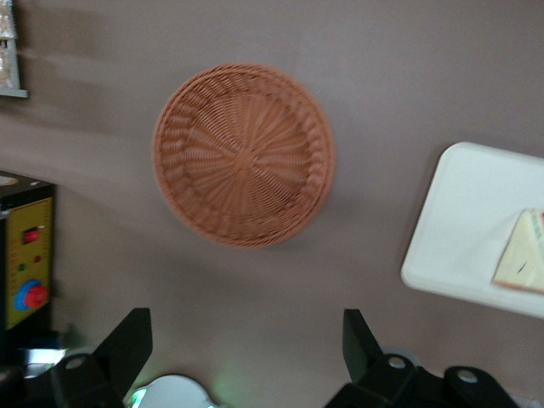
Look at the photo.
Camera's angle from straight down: 15°
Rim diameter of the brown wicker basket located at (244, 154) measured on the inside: 0.275m
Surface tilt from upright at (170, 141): 32°
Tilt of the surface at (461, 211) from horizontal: 0°
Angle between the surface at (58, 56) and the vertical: 90°
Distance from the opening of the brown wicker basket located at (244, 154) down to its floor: 0.048m
